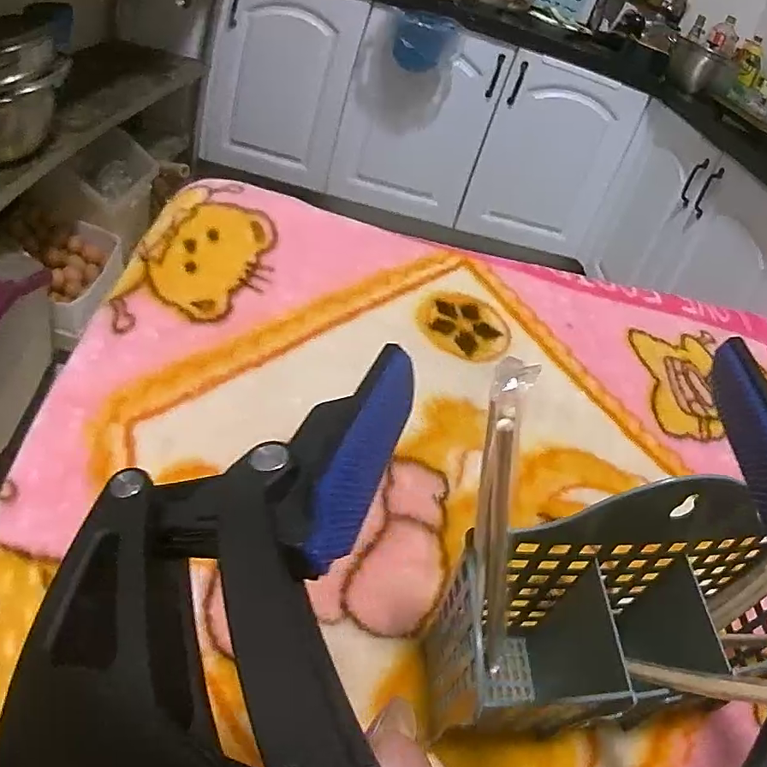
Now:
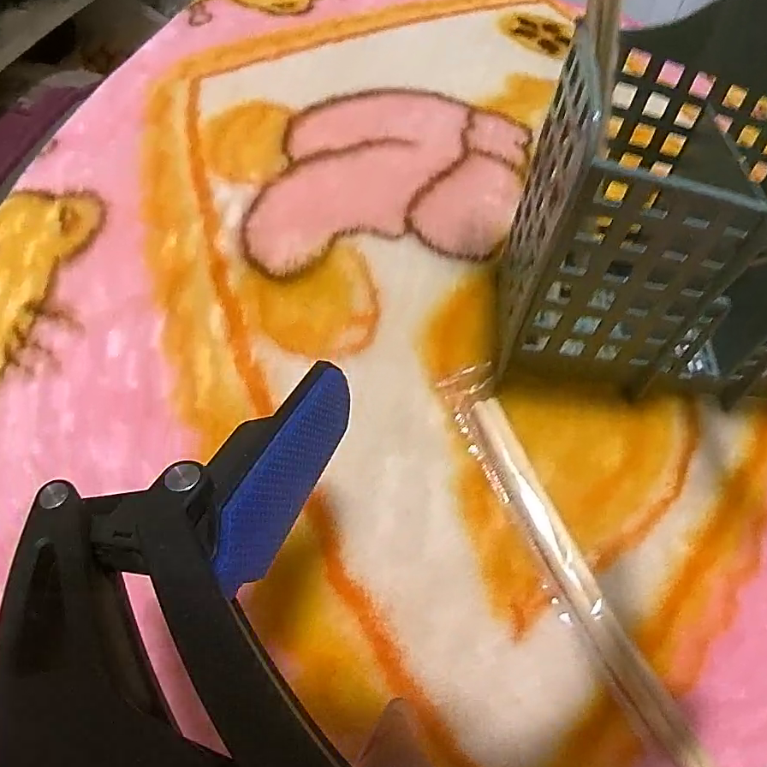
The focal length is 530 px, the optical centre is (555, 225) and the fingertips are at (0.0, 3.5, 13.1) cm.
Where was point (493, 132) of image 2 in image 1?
[412, 487]
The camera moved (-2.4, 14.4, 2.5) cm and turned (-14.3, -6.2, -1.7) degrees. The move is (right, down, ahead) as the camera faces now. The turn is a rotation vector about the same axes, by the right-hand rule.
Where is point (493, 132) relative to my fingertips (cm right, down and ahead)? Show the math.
Match in image 1: (412, 487)
Lens distortion: too large to triangulate
Estimated depth ≈ 32.4 cm
Right of the camera = (x − centre x) × depth ÷ focal length = (493 − 555) × 32.4 ÷ 530 = -3.8 cm
Down from the camera = (y − centre y) × depth ÷ focal length = (132 − 225) × 32.4 ÷ 530 = -5.7 cm
From the fingertips = (right, down, depth) − fingertips = (-3.8, -5.7, 32.4) − (0.0, 3.5, 13.1) = (-3.8, -9.2, 19.3) cm
Is that point where the fingertips would close? no
